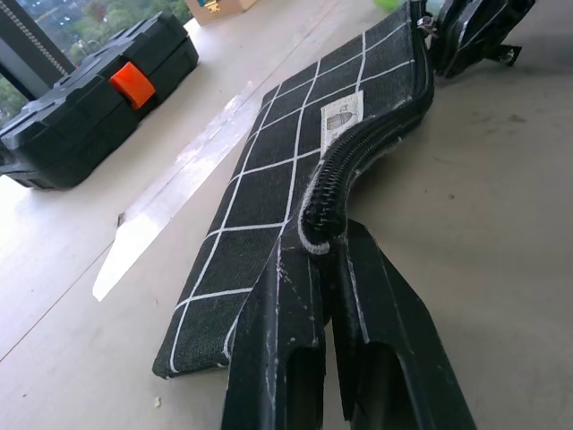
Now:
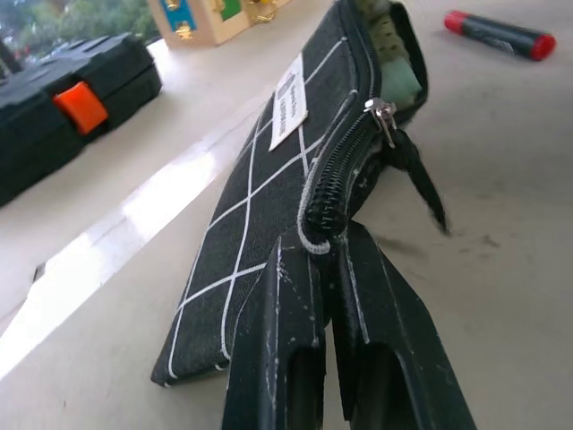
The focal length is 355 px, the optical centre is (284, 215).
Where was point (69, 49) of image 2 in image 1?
[114, 39]
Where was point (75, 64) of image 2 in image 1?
[121, 48]
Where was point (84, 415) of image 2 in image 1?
[171, 302]
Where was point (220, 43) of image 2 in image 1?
[247, 8]
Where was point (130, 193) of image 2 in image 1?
[183, 149]
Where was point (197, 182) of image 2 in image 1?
[238, 128]
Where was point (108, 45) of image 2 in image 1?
[146, 25]
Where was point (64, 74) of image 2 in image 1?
[114, 58]
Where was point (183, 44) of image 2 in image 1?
[213, 16]
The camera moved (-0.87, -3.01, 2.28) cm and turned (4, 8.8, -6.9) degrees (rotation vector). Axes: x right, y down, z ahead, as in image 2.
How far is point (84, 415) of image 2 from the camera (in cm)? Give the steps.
Same point in image 1: (171, 302)
Lens distortion: small
Without the rotation = (171, 302) rotated by (-4, -8.8, 6.9) degrees = (92, 317)
Shift in y = 317 - 415 = -98 px
Pixels from centre = 317 - 215 = 102 px
Depth = (focal length × move down - pixels from centre × move ahead) / shift = (355 × (-3.01) - 102 × 2.28) / (-98) = (-1068.55 - 232.56) / (-98) = -1301.11 / (-98) = 13.3 cm
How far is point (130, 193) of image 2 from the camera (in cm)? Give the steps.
Same point in image 1: (183, 149)
Lens distortion: small
Without the rotation = (183, 149) rotated by (-4, -8.8, 6.9) degrees = (130, 156)
Shift in y = 156 - 193 = -37 px
Pixels from centre = 156 - 215 = -59 px
Depth = (focal length × move down - pixels from centre × move ahead) / shift = (355 × (-3.01) - (-59) × 2.28) / (-37) = (-1068.55 - (-134.52)) / (-37) = -934.03 / (-37) = 25.2 cm
